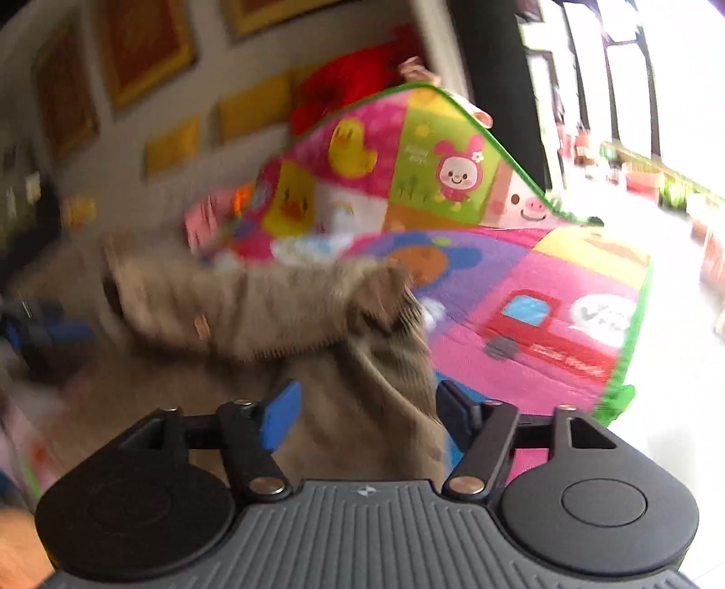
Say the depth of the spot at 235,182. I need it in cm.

About 128.9 centimetres

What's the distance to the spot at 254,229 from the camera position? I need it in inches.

About 34.6 inches

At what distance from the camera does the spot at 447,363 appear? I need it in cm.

About 24.7 centimetres

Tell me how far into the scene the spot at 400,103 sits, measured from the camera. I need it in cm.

About 53.5 centimetres

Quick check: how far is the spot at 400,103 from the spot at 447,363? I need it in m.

About 0.504 metres

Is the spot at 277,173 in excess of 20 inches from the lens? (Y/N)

Y

